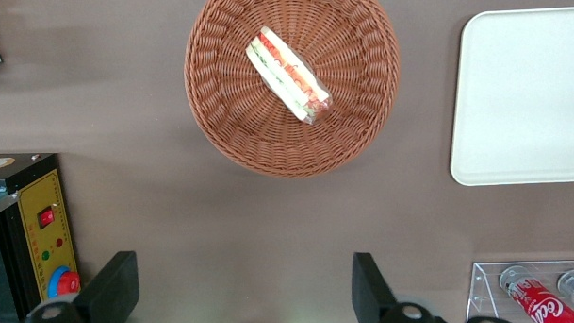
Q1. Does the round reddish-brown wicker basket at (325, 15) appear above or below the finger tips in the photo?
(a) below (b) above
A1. b

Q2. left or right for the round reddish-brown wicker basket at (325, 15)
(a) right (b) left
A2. a

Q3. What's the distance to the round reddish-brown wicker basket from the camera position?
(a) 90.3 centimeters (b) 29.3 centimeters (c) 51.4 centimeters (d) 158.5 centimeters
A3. c

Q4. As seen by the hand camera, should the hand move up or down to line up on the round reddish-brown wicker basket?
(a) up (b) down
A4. a

